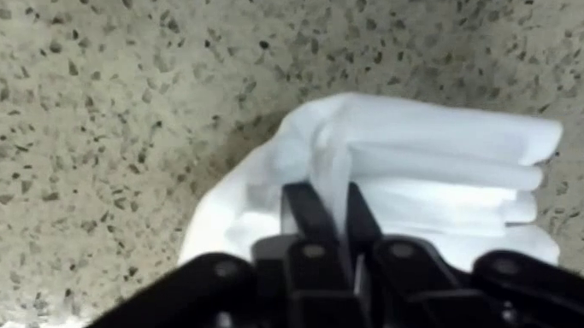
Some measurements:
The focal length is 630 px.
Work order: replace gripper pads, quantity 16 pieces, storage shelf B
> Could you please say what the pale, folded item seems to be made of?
Fabric
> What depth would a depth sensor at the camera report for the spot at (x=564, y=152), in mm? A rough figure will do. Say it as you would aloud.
Two hundred forty-seven millimetres
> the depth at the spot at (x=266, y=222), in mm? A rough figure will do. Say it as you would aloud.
One hundred sixty-five millimetres
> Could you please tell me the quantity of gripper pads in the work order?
16 pieces
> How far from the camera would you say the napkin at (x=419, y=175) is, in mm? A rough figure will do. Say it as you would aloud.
One hundred seventy-five millimetres
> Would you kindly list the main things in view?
A white folded cloth, a speckled surface and black gripper fingers
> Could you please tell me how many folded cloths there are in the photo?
One
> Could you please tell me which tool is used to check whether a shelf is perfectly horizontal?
A spirit level
